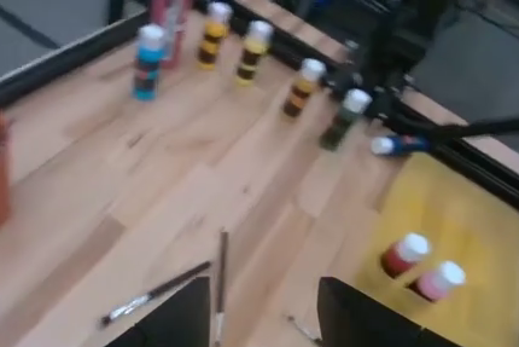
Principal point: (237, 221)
**Question:** Tell me the coordinates of the small pink bottle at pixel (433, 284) in the camera's frame of reference, where the axes are x right, y up, z backward, in inches.
**Answer:** (9.1, -2.9, -17.9)

